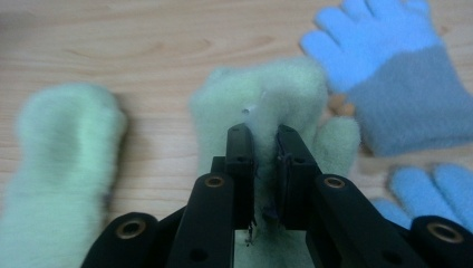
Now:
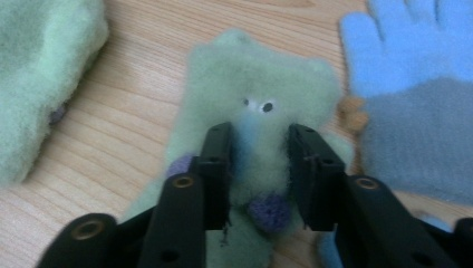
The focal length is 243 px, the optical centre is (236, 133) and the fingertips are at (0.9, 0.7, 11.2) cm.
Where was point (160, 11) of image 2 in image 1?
[158, 88]
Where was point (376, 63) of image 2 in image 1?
[341, 62]
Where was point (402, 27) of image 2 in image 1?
[349, 29]
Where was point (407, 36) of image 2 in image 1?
[356, 34]
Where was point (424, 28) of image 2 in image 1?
[366, 24]
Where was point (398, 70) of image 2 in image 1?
[361, 61]
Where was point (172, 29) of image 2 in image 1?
[172, 98]
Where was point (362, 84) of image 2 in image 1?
[338, 82]
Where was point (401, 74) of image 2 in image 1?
[364, 63]
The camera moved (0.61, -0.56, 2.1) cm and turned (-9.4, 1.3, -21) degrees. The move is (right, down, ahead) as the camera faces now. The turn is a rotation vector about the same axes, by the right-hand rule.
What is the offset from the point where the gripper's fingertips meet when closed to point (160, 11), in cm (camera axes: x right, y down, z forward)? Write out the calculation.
Match in image 1: (158, 88)
Lens distortion: small
With the camera's turn undone = (158, 88) rotated by (9.4, -1.3, 21) degrees = (178, 17)
Shift in x = 178 − 160 = 18 px
Pixels from centre = 178 − 236 = -58 px
Depth = (focal length × move right − pixels from centre × move ahead) ÷ shift = (243 × 0.61 − (-58) × 2.1) ÷ 18 = (148.23 − (-121.8)) ÷ 18 = 270.03 ÷ 18 = 15.0 cm
Right of the camera = (x − centre x) × depth ÷ focal length = (160 − 236) × 15.0 ÷ 243 = -4.7 cm
Down from the camera = (y − centre y) × depth ÷ focal length = (11 − 133) × 15.0 ÷ 243 = -7.5 cm
Offset = (right, down, depth) − fingertips = (-4.7, -7.5, 15.0) − (0.9, 0.7, 11.2) = (-5.6, -8.2, 3.8) cm
Would the fingertips close on that exact spot? no
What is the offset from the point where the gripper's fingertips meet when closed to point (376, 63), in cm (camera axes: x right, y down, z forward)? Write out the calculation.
Match in image 1: (341, 62)
Lens distortion: small
With the camera's turn undone = (341, 62) rotated by (9.4, -1.3, 21) degrees = (366, 63)
Shift in x = 366 − 376 = -10 px
Pixels from centre = 366 − 236 = 130 px
Depth = (focal length × move right − pixels from centre × move ahead) ÷ shift = (243 × 0.61 − 130 × 2.1) ÷ (-10) = (148.23 − 273) ÷ (-10) = -124.77 ÷ (-10) = 12.5 cm
Right of the camera = (x − centre x) × depth ÷ focal length = (376 − 236) × 12.5 ÷ 243 = 7.2 cm
Down from the camera = (y − centre y) × depth ÷ focal length = (63 − 133) × 12.5 ÷ 243 = -3.6 cm
Offset = (right, down, depth) − fingertips = (7.2, -3.6, 12.5) − (0.9, 0.7, 11.2) = (6.3, -4.3, 1.3) cm
Would the fingertips close on that exact spot? no
